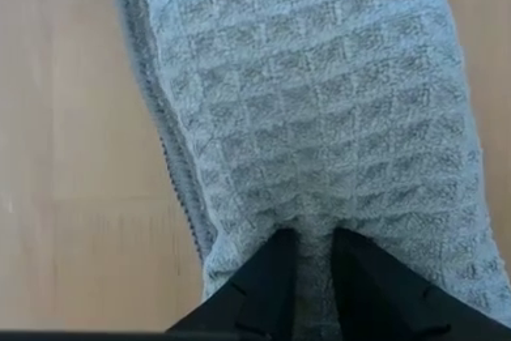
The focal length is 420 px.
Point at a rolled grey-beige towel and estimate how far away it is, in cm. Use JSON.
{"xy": [310, 111], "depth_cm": 9.4}
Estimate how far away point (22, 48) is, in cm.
12.6
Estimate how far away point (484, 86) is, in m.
0.097
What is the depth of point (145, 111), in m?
0.116
